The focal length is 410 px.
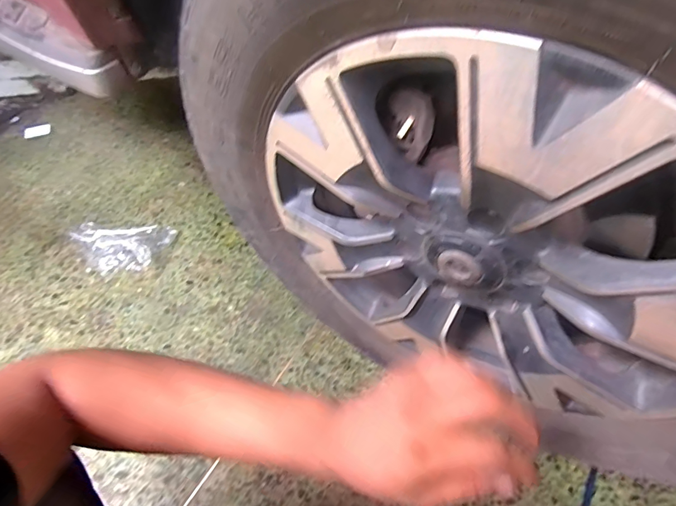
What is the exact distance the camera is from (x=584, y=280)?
1.083ft

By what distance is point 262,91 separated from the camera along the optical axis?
1.245 ft

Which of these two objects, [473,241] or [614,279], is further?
[473,241]

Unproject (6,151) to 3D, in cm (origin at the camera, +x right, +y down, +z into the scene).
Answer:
(-90.5, -27.8, 111.6)

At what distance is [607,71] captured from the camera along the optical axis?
221mm

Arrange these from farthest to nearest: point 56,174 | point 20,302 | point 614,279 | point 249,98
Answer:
point 56,174 → point 20,302 → point 249,98 → point 614,279

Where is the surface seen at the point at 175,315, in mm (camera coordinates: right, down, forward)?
(-354, 137, 890)

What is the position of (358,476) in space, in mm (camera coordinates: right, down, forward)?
(15, 160, 291)

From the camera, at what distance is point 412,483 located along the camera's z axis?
27.4 cm

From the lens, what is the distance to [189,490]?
2.341 feet

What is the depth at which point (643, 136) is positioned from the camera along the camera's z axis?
0.760ft

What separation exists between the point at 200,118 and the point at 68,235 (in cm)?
71.6

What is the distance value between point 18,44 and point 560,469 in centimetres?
108.9

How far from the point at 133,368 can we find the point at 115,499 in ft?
1.75

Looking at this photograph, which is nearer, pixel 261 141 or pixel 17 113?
pixel 261 141

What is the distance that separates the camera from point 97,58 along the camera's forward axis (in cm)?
50.1

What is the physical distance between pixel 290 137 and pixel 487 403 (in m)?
0.30

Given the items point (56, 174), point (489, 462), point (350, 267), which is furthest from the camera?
point (56, 174)

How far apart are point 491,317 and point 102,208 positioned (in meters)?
0.97

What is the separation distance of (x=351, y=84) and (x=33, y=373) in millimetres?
329

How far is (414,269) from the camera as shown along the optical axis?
1.672 ft

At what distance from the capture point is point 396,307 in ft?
1.86

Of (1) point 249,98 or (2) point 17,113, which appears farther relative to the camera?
(2) point 17,113
